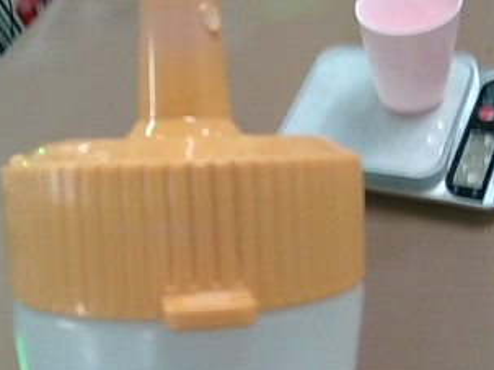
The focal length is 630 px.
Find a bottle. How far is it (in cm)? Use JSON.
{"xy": [185, 255], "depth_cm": 7.6}
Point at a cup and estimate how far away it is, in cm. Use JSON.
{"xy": [410, 10], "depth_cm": 46.9}
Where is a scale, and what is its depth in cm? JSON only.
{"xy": [457, 154], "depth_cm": 49.8}
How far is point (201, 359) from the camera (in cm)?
7.9
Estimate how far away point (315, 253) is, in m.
0.083
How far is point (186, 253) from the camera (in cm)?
7.6
